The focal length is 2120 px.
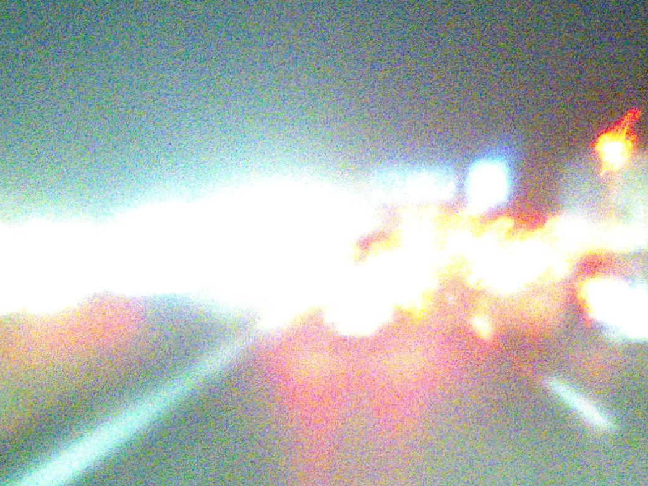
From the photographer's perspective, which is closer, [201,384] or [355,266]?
[201,384]

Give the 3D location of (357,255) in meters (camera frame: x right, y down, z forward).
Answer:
(0.45, 0.17, 28.79)

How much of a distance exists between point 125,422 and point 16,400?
90 centimetres

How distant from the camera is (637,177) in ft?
186

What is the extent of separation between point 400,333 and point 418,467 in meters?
14.6

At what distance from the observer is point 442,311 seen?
28844 millimetres

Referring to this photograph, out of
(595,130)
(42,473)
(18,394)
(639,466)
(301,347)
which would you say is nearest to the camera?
(42,473)

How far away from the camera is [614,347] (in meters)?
27.5

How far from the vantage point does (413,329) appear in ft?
94.5

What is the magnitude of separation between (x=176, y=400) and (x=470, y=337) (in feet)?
31.8

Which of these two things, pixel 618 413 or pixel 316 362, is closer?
pixel 618 413

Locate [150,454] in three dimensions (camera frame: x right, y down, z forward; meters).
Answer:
(-1.22, 1.48, 14.98)

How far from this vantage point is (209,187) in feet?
170

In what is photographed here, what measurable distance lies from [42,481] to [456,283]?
15953mm

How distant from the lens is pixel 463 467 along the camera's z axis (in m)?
14.4

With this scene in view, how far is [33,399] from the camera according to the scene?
18030 millimetres

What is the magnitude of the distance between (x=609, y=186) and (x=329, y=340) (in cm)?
2891

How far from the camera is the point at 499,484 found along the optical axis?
13.2m

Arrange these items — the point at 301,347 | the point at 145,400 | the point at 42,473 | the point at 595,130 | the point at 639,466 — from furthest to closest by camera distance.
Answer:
the point at 595,130 > the point at 301,347 > the point at 145,400 > the point at 639,466 > the point at 42,473

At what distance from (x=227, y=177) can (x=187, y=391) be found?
3103 centimetres

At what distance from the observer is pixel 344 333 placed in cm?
2868

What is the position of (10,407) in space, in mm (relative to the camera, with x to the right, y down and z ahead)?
(-2560, 1342, 17433)
